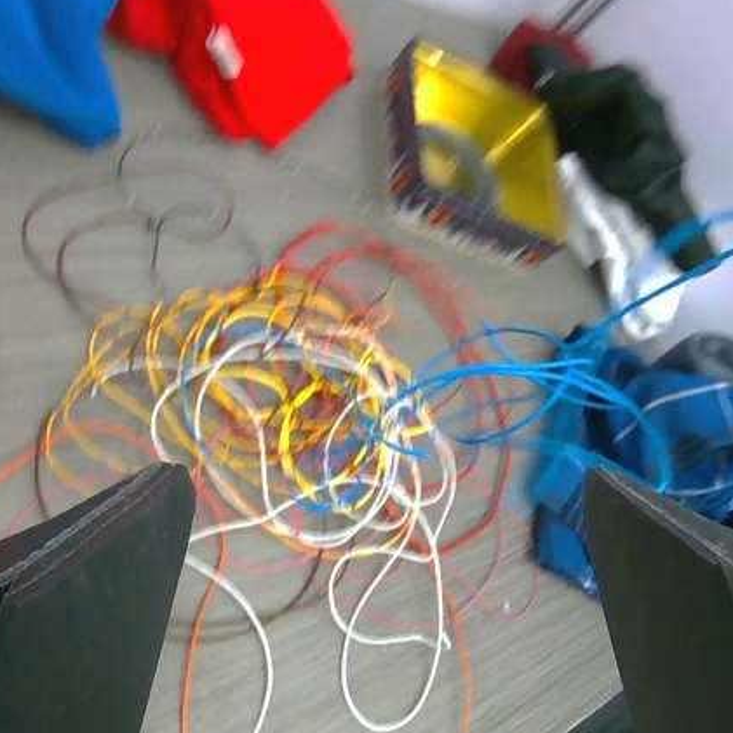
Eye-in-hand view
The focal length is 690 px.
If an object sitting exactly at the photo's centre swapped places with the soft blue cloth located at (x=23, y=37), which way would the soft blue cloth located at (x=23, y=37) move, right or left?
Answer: right
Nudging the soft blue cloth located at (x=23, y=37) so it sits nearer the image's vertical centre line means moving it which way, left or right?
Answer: right
